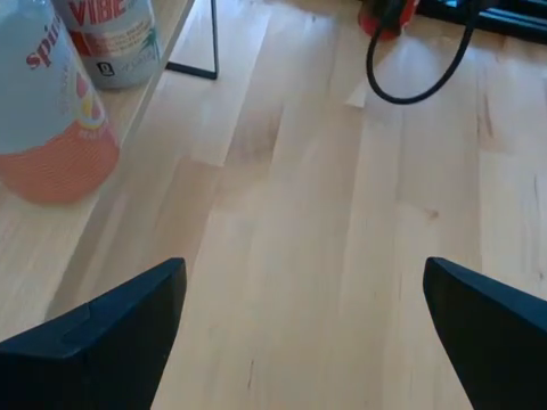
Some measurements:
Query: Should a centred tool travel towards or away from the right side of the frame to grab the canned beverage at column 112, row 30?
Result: Away from
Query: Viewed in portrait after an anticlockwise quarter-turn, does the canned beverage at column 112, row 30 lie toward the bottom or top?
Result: Bottom
